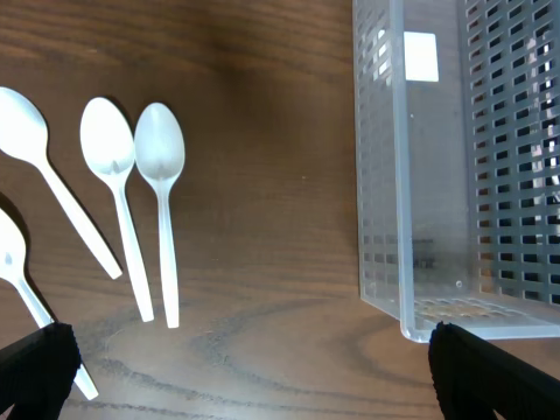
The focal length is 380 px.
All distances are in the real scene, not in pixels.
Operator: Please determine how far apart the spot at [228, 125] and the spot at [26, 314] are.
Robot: About 20.7 cm apart.
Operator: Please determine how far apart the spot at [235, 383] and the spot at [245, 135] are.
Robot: About 19.5 cm apart.
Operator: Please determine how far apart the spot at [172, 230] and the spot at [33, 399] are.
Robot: About 21.4 cm apart.
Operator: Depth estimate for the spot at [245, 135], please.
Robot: 30.9 cm or so.
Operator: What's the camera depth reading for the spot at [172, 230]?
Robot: 28.8 cm, roughly.
